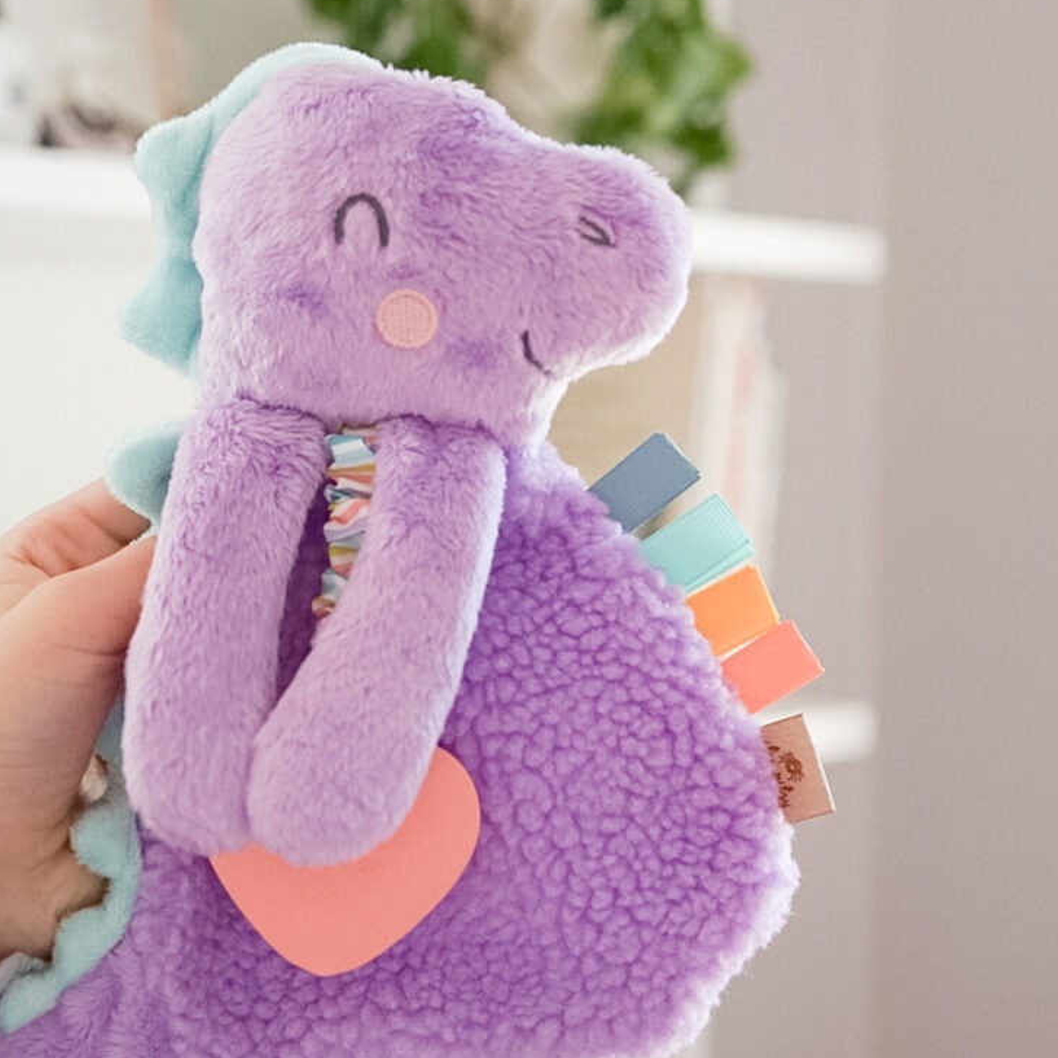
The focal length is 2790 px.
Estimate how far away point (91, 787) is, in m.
0.716
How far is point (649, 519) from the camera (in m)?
0.701
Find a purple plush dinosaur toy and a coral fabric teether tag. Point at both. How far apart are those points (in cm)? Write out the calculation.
Purple plush dinosaur toy: pixel (407, 657), depth ≈ 65.3 cm
Coral fabric teether tag: pixel (363, 883), depth ≈ 67.2 cm
Difference in the image plane ≈ 5.7 cm
Depth difference = 67.2 − 65.3 = 1.9 cm
Straight-line distance = √(difference in the image plane² + depth difference²) = √(5.7² + 1.9²) = 6.0 cm
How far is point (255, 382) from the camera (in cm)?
67.5
